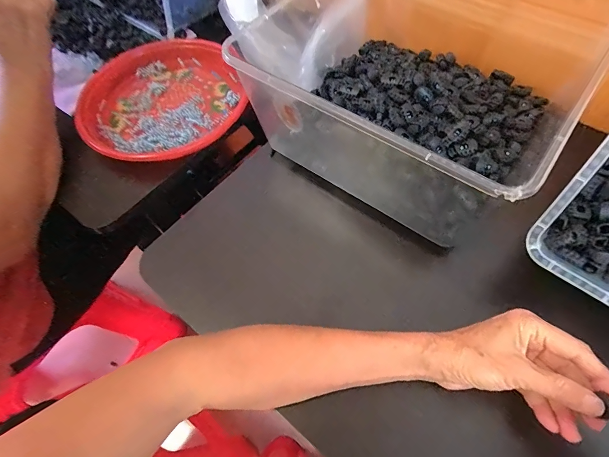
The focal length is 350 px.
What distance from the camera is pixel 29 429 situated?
0.692ft

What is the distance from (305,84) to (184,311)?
1.136 feet

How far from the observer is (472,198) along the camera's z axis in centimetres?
35.0

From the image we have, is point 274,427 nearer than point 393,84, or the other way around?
point 393,84

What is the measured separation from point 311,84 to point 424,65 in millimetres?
158

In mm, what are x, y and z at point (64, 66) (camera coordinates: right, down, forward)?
(-413, -278, 600)

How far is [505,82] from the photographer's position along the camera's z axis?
0.457 metres

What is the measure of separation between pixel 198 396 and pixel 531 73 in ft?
1.711

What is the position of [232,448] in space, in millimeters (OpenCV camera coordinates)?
(-173, 528, 833)

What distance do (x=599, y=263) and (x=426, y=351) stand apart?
0.164 metres

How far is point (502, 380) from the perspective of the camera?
25.9 centimetres

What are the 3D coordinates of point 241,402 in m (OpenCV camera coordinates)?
(-0.051, 0.141, 0.280)

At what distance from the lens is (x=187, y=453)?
0.676 meters

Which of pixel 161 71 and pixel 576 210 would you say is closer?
pixel 576 210

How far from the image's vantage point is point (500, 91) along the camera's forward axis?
16.93 inches

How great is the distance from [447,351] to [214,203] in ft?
1.003

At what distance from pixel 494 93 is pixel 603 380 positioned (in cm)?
32.7

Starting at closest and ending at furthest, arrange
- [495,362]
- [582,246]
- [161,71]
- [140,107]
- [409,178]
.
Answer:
1. [495,362]
2. [582,246]
3. [409,178]
4. [140,107]
5. [161,71]

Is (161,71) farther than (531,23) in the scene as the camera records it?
Yes

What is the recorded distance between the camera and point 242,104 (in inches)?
18.57

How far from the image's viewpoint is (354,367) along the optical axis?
0.919 feet

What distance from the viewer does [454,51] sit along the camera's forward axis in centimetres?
49.4

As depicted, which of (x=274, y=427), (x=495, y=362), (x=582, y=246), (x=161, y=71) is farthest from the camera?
(x=274, y=427)
